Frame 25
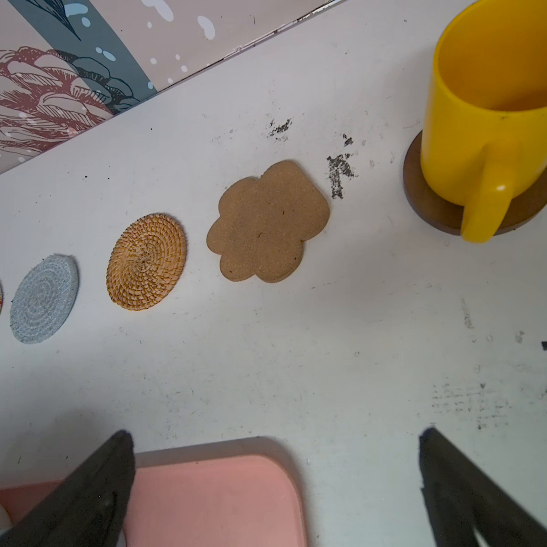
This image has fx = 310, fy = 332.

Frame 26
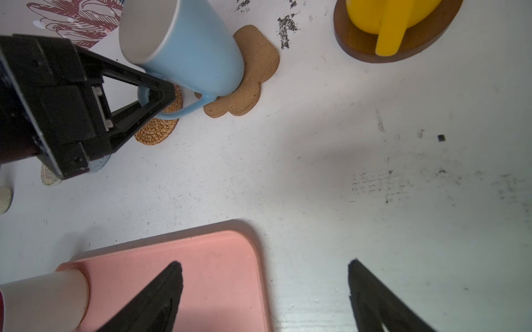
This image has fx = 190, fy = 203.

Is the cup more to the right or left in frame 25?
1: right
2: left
1

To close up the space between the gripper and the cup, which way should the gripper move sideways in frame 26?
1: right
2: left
1

